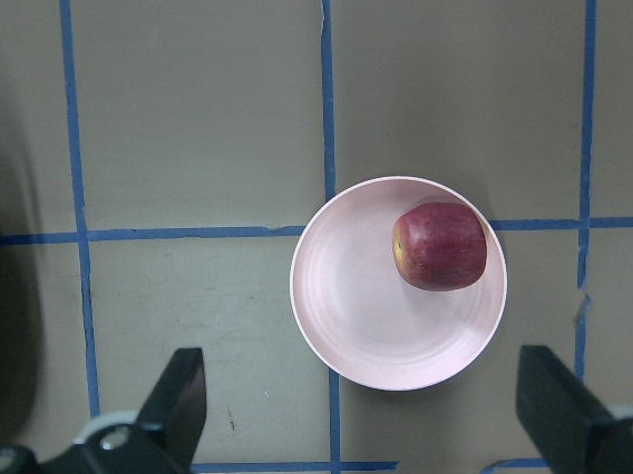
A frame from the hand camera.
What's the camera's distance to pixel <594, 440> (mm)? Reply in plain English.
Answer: From the lens, pixel <594, 440> is about 107 mm away.
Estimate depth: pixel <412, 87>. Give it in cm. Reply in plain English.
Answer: The distance between the lens and pixel <412, 87> is 48.2 cm.
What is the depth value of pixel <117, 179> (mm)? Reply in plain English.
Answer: In camera coordinates, pixel <117, 179> has a depth of 499 mm.
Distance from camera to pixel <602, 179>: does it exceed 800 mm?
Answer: No
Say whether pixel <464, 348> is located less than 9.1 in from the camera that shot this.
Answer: No
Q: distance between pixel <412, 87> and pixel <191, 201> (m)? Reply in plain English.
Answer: From pixel <412, 87> to pixel <191, 201> it is 0.235 m.
